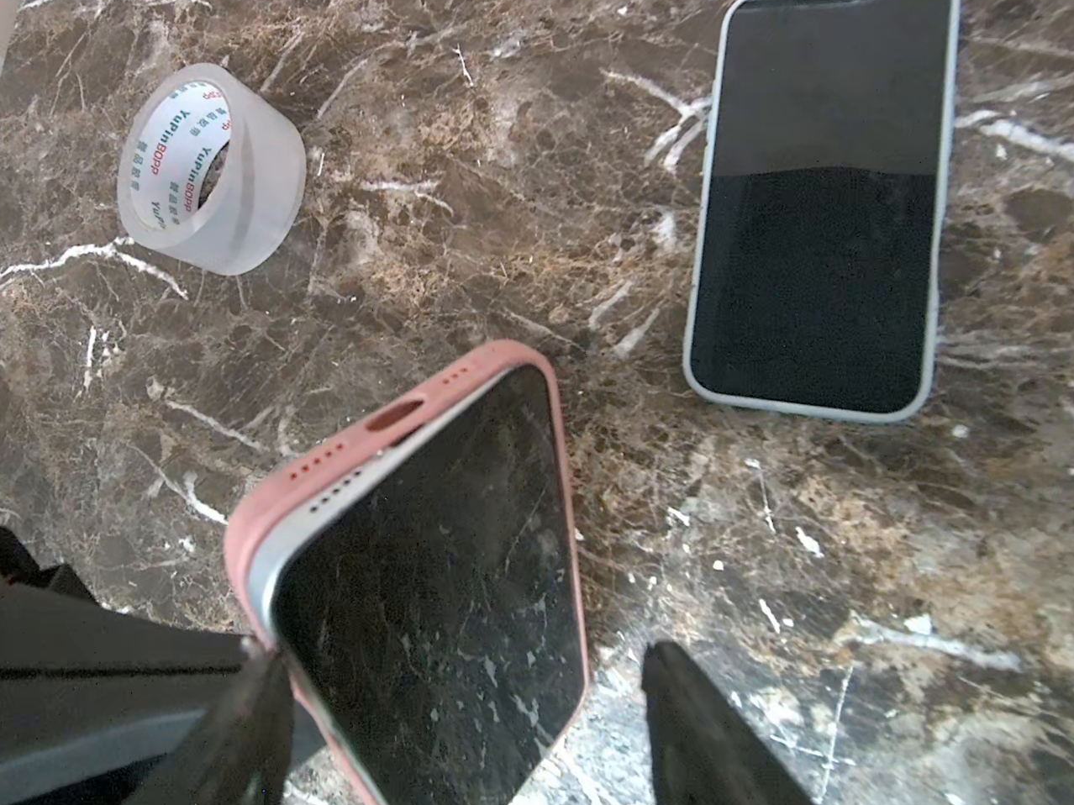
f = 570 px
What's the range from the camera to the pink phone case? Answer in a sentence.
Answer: The pink phone case lies at roughly 105 mm from the camera.
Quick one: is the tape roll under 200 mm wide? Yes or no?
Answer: yes
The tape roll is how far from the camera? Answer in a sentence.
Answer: The distance from the camera to the tape roll is 337 mm.
